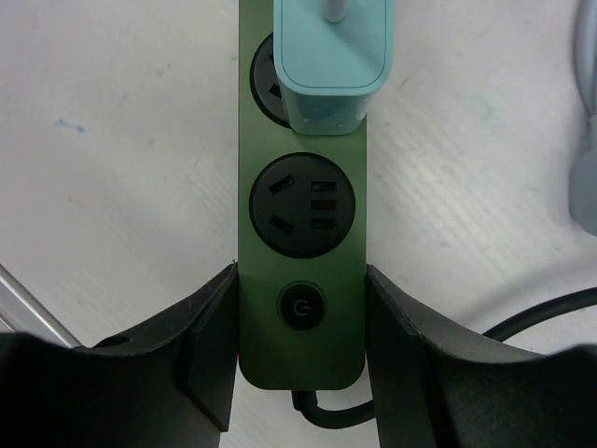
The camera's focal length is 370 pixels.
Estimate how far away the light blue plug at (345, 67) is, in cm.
8.4
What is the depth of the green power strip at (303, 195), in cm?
12.9
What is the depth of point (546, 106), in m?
0.161
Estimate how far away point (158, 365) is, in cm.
6.4
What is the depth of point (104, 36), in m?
0.173
